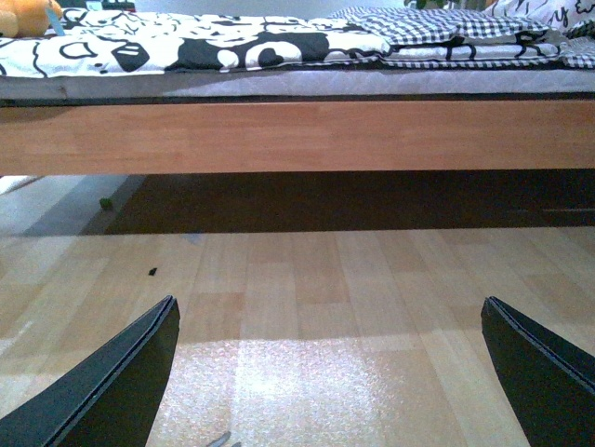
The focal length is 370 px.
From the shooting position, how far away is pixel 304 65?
82.9cm

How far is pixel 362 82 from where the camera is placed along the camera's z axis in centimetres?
84.0

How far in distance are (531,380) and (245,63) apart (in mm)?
844

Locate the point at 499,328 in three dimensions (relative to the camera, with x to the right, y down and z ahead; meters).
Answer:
(0.051, 0.025, 0.093)

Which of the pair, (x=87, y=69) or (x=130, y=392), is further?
(x=87, y=69)

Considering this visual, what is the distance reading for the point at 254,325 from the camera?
81.9 cm

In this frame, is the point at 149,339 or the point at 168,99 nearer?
the point at 149,339

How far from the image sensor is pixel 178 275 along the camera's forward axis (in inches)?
37.82

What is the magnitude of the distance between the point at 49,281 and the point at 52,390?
105.1 centimetres

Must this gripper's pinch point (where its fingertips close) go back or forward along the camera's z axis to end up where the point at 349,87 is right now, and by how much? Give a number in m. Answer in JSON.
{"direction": "forward", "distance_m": 0.743}

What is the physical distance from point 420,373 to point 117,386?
2.382 ft

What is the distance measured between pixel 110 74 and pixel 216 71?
231 mm

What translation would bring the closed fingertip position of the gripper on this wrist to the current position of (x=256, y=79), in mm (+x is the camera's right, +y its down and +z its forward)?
(-101, -353, 726)

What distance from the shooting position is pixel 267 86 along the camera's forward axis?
83.3 cm

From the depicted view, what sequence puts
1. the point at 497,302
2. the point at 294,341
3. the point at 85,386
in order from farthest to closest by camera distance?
the point at 294,341, the point at 497,302, the point at 85,386

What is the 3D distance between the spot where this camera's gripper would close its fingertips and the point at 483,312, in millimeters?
44

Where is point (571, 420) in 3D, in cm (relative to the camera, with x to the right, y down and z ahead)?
(5.4, 3.8, 7.3)

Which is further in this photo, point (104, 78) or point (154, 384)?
point (104, 78)

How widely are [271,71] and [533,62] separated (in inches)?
23.95

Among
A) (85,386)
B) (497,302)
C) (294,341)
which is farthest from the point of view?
(294,341)

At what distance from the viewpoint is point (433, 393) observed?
661mm

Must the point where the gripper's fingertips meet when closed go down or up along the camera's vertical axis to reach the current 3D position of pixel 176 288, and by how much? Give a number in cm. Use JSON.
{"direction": "down", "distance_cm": 12.8}

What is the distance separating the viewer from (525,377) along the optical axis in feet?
0.276

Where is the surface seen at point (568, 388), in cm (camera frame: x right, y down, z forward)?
(5.4, 3.2, 7.3)

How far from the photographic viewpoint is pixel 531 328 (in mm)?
85

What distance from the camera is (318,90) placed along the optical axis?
2.770 feet
